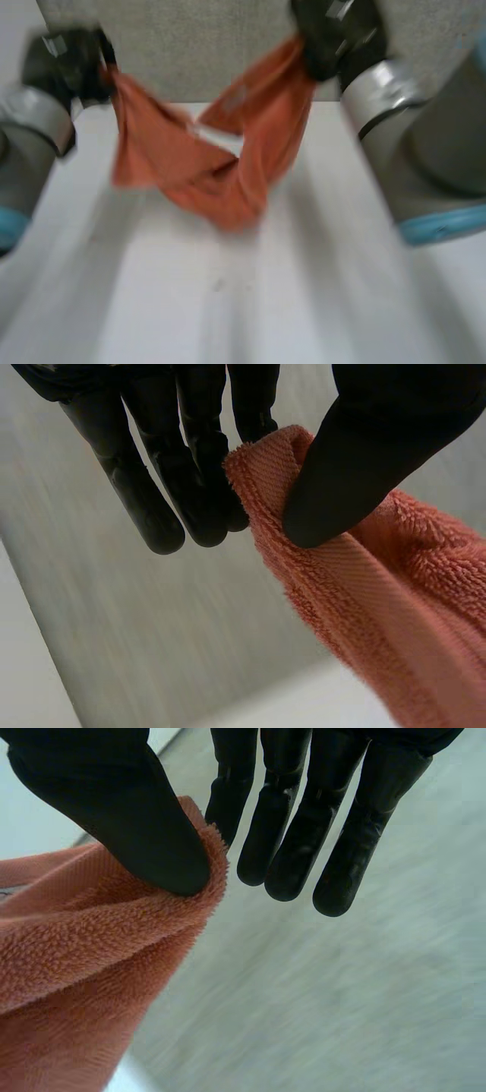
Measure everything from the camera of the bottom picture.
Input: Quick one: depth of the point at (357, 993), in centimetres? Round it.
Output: 58cm
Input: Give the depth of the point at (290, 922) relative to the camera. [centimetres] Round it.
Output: 65cm
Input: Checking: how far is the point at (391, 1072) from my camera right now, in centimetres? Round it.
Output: 53cm
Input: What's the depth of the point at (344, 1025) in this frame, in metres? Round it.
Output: 0.57m
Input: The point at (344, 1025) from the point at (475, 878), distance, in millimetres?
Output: 389mm
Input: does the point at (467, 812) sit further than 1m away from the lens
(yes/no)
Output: no
